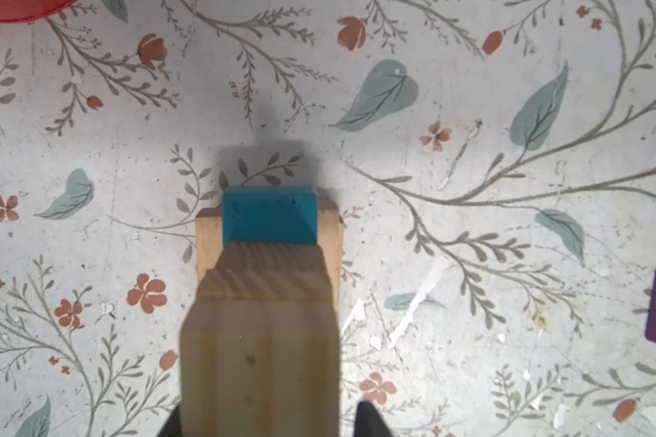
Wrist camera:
Operator: In this image, is the top brick at 257,363 less than 0.04 m from the tips of the fingers?
A) No B) Yes
Robot: B)
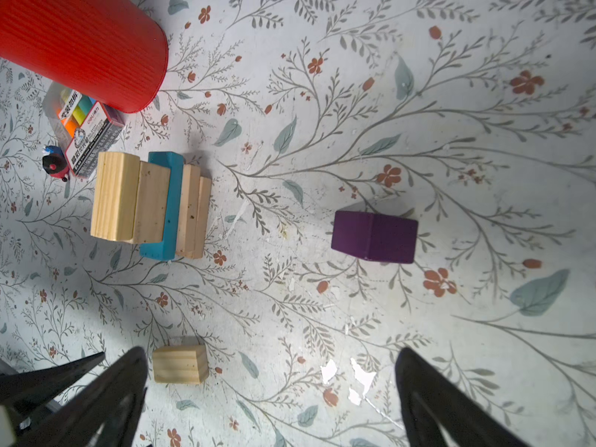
Operator: In this image, is the purple block at 374,235 less than 0.045 m from the tips of the fingers?
A) No B) Yes
Robot: A)
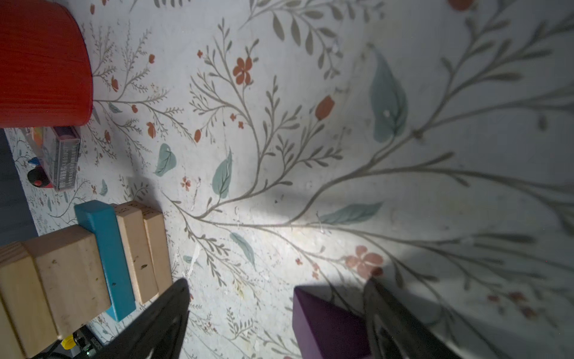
Operator: In this image, is the blue block at 102,242 less than 0.06 m from the tips of the fingers?
A) Yes B) No
Robot: B)
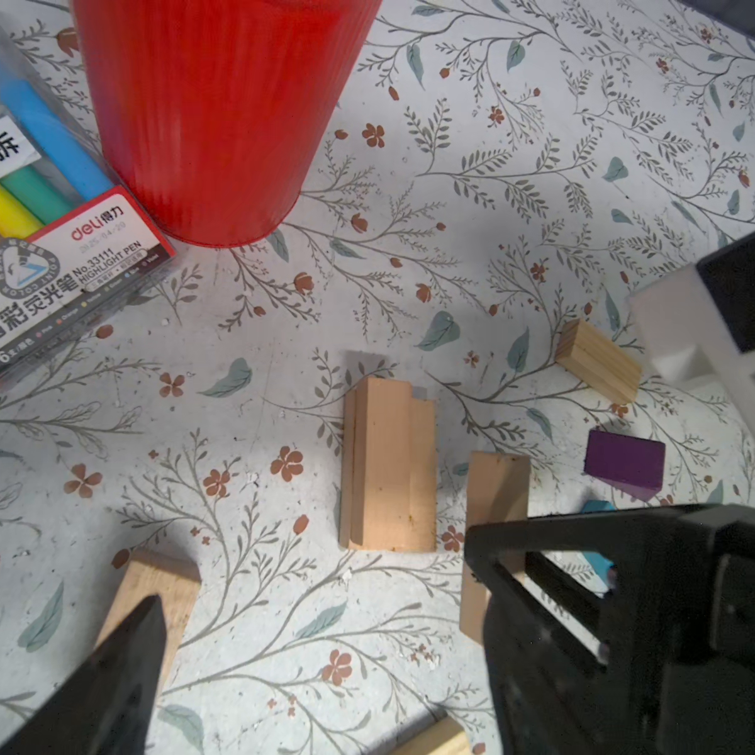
Operator: In this image, is the purple block at 623,458 less than 0.5 m from the tips of the fingers?
A) Yes B) No
Robot: A)
